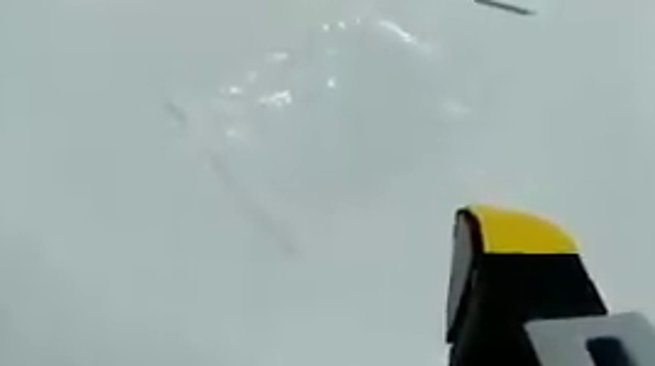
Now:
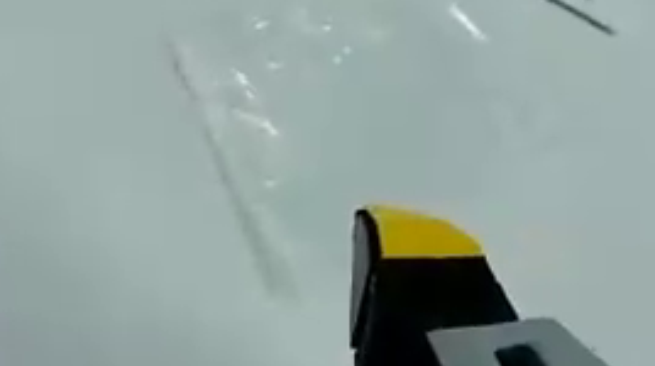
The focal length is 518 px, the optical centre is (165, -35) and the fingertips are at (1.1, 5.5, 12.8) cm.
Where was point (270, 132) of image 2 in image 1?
[265, 151]
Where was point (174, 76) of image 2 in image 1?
[173, 123]
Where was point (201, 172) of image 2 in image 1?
[219, 188]
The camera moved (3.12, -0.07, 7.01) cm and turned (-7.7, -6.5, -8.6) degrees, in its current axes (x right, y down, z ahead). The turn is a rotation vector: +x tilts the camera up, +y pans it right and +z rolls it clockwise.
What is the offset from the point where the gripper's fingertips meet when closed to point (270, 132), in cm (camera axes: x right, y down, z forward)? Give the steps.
In image 1: (265, 151)
Lens distortion: too large to triangulate
Depth ≈ 24.9 cm
Right of the camera ≈ 5.3 cm
Down from the camera ≈ 8.5 cm
From the fingertips = (right, down, depth) − fingertips = (5.3, 8.5, 24.9) − (1.1, 5.5, 12.8) = (4.2, 3.0, 12.1) cm
Is that point where the fingertips would close? no
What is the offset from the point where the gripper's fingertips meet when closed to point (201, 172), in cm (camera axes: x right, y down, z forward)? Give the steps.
In image 1: (219, 188)
Lens distortion: too large to triangulate
Depth ≈ 22.7 cm
Right of the camera ≈ 1.7 cm
Down from the camera ≈ 9.6 cm
From the fingertips = (right, down, depth) − fingertips = (1.7, 9.6, 22.7) − (1.1, 5.5, 12.8) = (0.6, 4.1, 9.9) cm
Is that point where the fingertips would close? no
